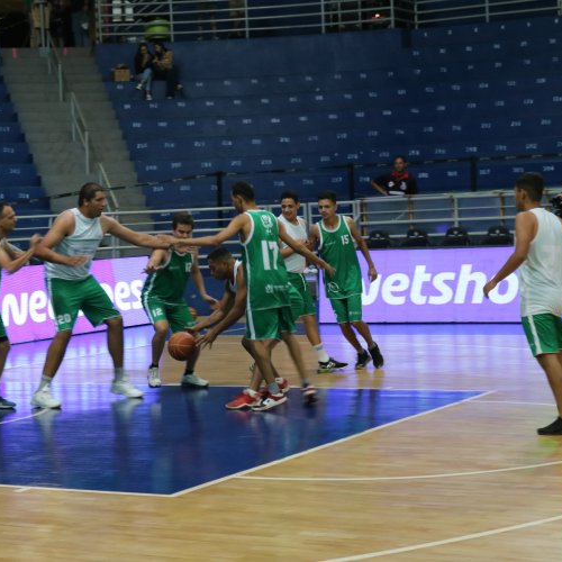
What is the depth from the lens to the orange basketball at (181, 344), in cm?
1128.9
